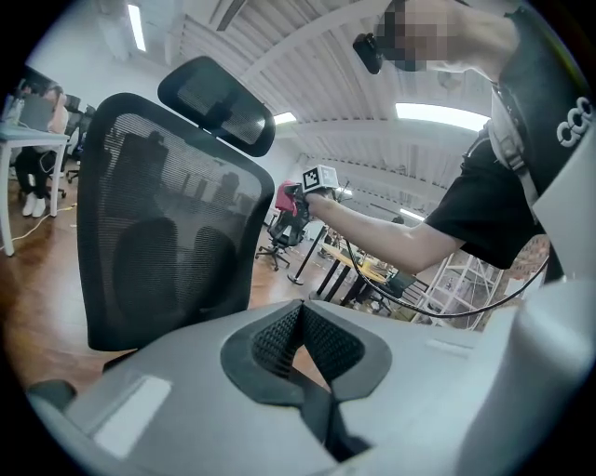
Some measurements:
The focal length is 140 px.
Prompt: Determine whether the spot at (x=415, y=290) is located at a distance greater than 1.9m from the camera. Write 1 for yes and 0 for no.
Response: 1

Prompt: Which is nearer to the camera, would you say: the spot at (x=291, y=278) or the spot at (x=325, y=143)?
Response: spot at (x=291, y=278)

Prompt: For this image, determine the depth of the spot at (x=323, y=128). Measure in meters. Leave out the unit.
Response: 2.47

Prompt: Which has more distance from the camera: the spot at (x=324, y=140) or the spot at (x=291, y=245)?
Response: spot at (x=324, y=140)

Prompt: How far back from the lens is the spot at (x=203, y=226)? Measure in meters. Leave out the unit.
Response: 0.29

